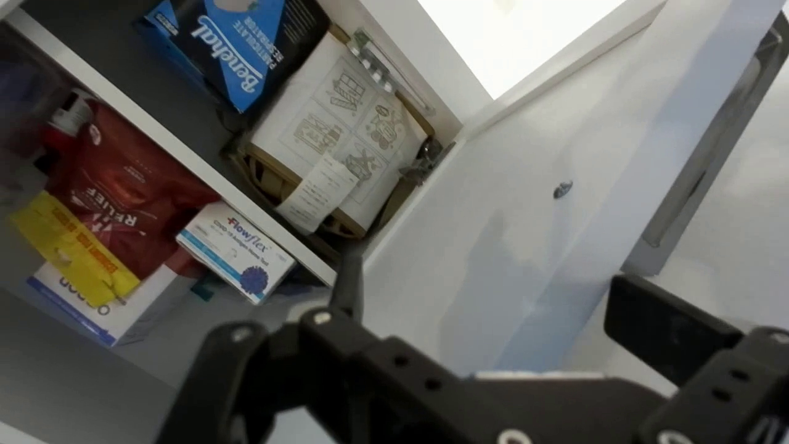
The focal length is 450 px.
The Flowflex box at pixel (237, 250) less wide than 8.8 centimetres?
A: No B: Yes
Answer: B: Yes
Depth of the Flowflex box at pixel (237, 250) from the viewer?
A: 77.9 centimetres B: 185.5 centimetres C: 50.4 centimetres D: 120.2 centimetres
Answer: C: 50.4 centimetres
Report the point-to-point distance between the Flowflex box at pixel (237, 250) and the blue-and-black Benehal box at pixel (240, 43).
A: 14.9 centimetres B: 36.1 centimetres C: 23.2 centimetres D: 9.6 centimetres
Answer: C: 23.2 centimetres
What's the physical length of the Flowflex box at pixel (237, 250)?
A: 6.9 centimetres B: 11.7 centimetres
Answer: B: 11.7 centimetres
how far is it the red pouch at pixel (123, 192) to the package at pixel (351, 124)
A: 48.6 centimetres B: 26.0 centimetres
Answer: B: 26.0 centimetres
